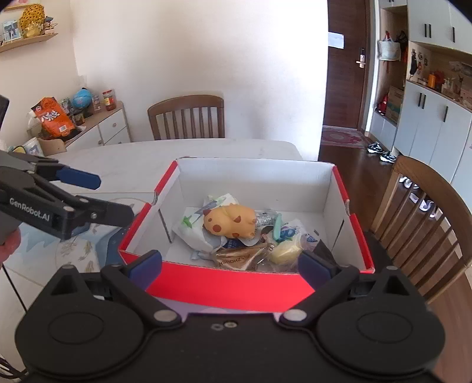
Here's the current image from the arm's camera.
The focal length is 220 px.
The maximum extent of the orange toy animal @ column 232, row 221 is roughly seven centimetres.
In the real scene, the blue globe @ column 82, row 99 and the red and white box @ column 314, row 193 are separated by one hundred forty-eight centimetres, point to point.
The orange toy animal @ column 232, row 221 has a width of five centimetres.
